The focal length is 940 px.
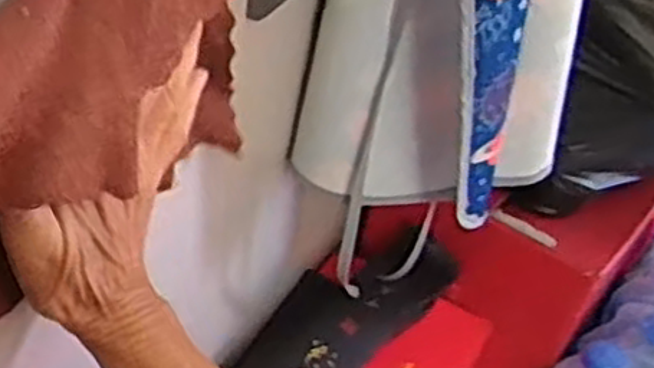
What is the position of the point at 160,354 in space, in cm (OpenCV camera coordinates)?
(-7.1, 7.2, 39.1)

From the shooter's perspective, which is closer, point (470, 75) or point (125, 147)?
point (125, 147)

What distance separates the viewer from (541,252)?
2.486 ft

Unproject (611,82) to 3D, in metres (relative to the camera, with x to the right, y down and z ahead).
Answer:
(0.195, -0.068, 0.693)

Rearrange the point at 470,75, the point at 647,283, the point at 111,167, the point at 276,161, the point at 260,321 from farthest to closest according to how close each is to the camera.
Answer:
the point at 647,283 > the point at 260,321 > the point at 276,161 > the point at 470,75 > the point at 111,167

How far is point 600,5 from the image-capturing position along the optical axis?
679 millimetres

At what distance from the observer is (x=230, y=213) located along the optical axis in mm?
610

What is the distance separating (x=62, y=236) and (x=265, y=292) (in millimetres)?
369

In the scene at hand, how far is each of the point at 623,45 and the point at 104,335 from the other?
17.42 inches

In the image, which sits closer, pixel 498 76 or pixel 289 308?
pixel 498 76

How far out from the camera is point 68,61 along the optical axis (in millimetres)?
340

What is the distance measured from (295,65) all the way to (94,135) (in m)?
0.271

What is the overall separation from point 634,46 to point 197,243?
32.8 cm

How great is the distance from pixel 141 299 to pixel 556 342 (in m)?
0.512

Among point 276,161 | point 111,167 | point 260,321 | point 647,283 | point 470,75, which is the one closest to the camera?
point 111,167

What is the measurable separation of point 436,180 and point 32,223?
33.1cm

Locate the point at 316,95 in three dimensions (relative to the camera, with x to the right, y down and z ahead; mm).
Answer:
(-8, -55, 607)

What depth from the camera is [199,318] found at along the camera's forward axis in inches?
24.77

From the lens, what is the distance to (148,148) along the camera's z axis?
1.373 ft

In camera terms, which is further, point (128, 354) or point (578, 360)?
point (578, 360)

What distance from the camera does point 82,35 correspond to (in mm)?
342

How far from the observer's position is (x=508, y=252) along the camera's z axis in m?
0.778

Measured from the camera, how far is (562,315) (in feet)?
2.608
